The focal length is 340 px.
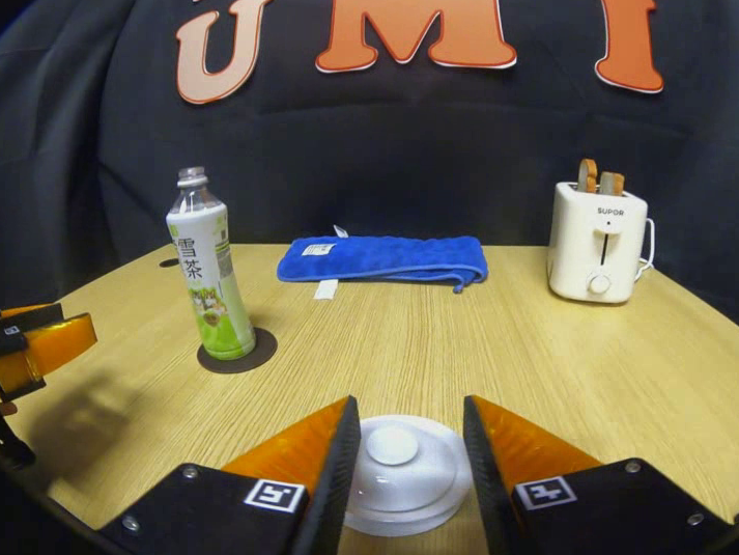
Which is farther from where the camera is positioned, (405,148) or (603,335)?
(405,148)

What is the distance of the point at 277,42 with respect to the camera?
1.732ft

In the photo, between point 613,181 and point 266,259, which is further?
point 266,259

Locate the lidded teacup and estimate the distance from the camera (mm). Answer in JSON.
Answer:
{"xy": [403, 474], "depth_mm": 129}

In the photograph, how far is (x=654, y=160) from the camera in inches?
19.43

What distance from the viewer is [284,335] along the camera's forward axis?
39.8 centimetres

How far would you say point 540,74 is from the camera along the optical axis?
46.8cm

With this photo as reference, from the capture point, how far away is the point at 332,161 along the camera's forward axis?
0.647m

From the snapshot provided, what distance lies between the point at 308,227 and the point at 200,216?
0.468 m

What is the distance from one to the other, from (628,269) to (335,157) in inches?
23.00

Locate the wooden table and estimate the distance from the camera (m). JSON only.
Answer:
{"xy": [632, 393], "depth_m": 0.226}

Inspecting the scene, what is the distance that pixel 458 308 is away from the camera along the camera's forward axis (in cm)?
44.6

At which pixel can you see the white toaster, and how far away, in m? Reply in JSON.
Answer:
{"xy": [597, 242], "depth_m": 0.371}

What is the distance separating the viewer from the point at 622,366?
26.9 centimetres

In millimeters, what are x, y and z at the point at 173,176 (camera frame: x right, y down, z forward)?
(-523, -284, 725)

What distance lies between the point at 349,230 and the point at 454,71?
44.1 cm

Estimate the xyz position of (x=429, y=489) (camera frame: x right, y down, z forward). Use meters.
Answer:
(0.024, 0.111, 0.122)

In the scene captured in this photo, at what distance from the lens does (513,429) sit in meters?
0.104

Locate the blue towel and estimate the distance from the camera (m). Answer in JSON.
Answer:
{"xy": [382, 259], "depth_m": 0.562}

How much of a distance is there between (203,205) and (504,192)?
559 mm

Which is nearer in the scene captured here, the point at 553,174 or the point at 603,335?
the point at 603,335
